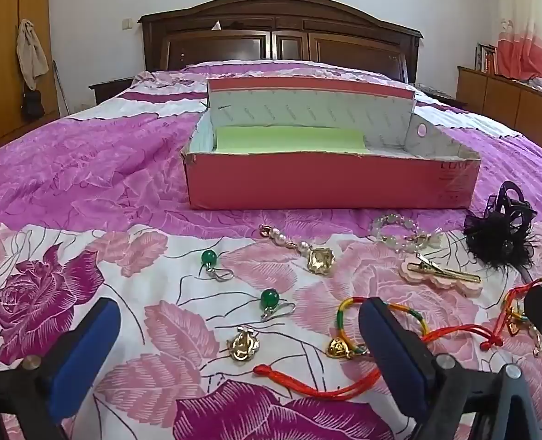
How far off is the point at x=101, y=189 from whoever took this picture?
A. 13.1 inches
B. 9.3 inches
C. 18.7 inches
B.

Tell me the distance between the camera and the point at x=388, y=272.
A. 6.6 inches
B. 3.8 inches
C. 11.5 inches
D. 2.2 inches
A.

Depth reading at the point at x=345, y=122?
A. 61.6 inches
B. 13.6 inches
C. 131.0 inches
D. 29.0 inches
B.

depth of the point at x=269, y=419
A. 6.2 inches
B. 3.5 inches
B.

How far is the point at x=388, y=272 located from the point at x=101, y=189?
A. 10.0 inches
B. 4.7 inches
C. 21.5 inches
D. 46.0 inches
A.

